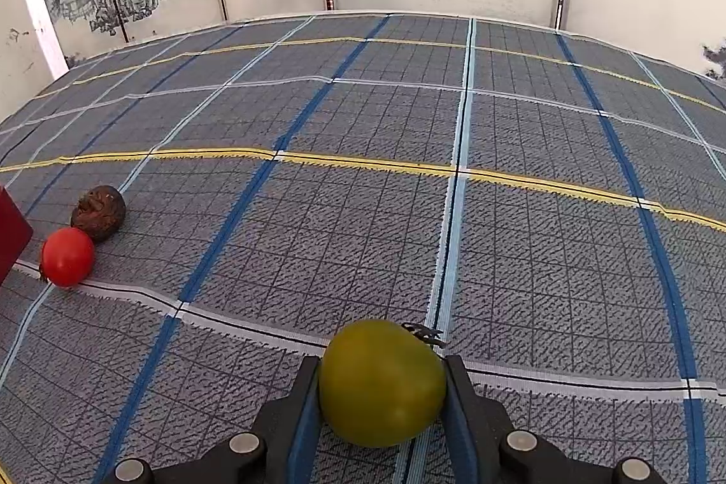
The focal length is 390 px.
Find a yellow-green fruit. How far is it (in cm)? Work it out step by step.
Location: (382, 383)
Edge pixels: (318, 383), (446, 383)
Size in pixels = 446 - 318 = 128 px
Real size ≈ 3.3 cm
Distance = focal length * real size / size in pixels = 390 * 3.3 / 128 = 10.1 cm
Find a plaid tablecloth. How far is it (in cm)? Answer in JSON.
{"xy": [511, 250], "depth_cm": 16.1}
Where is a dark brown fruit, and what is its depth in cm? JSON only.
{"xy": [97, 213], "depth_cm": 17.0}
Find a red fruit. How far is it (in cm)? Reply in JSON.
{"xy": [67, 256], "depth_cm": 14.8}
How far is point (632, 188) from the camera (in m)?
0.187
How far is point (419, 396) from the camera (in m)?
0.094
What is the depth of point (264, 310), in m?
0.147
